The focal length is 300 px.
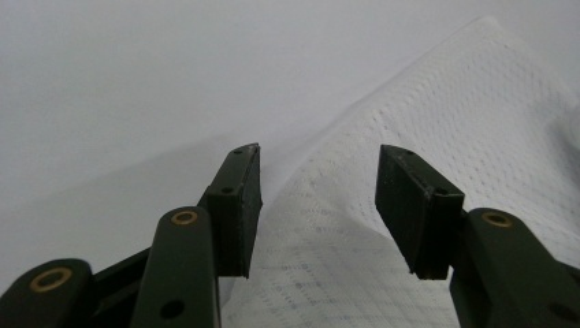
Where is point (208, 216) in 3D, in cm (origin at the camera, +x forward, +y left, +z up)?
(7.4, 2.0, -1.3)

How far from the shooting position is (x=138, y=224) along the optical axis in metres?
0.132

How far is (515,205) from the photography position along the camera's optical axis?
0.187 m

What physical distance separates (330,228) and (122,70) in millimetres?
132

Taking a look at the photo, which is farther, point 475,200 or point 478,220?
point 475,200

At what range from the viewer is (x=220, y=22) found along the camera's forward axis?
0.566ft

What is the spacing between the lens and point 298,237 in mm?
143

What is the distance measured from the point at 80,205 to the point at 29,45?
0.082 metres

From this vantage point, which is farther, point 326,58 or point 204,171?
point 326,58

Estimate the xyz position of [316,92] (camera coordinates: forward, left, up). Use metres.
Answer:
(0.178, -0.016, 0.043)

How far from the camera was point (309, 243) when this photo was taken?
0.142 metres

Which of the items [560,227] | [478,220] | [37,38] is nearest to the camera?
[478,220]

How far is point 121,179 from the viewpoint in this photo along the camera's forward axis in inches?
5.33

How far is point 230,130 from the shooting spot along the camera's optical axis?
0.158 metres

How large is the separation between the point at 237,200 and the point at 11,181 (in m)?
0.113

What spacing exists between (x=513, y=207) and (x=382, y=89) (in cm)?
11.2

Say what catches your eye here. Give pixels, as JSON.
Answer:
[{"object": "mesh", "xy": [445, 116]}]

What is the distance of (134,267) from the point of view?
0.069m
